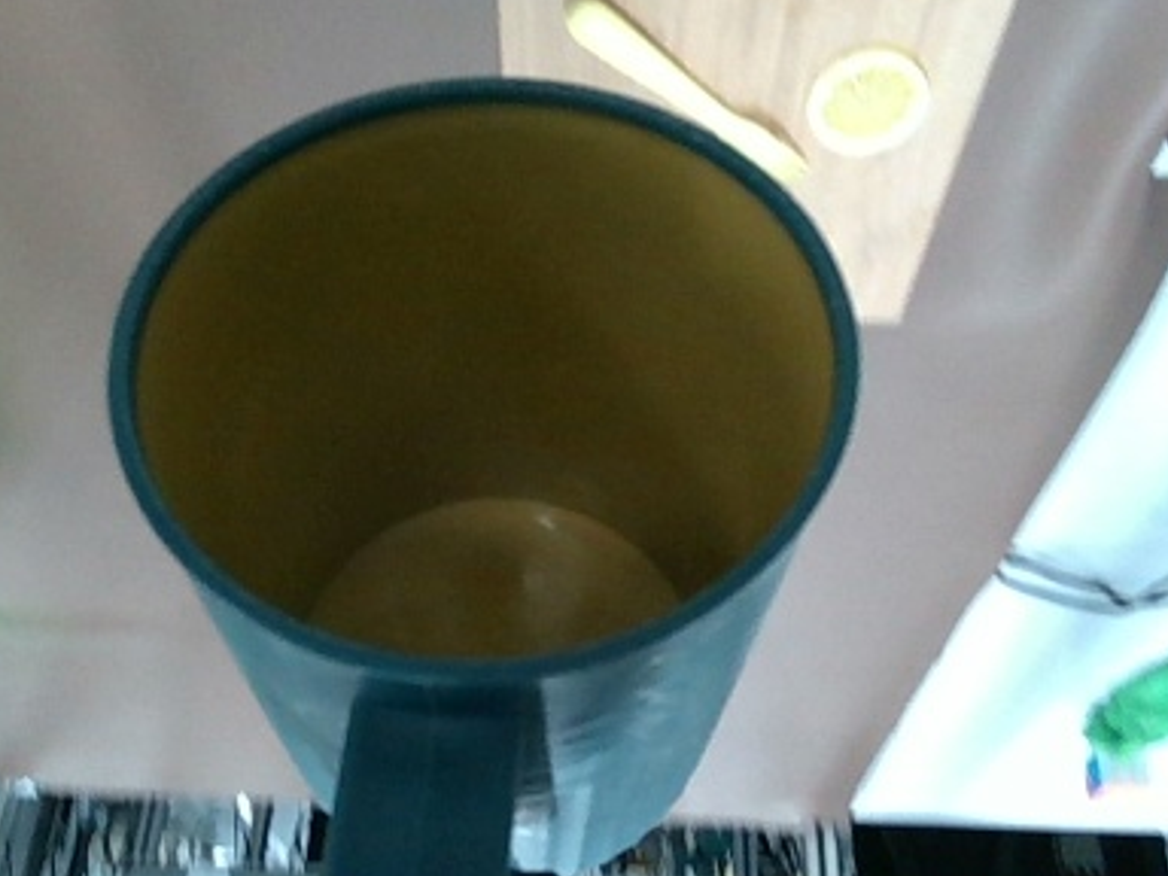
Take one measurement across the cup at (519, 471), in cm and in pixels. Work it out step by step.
True size ~ 10.2 cm
Opposite edges: (372, 95), (657, 823)
Apparent size = sqrt((657 - 372)**2 + (823 - 95)**2) = 782 px
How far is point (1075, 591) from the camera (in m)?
1.037
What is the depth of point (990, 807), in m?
1.539
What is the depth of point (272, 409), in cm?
16.8
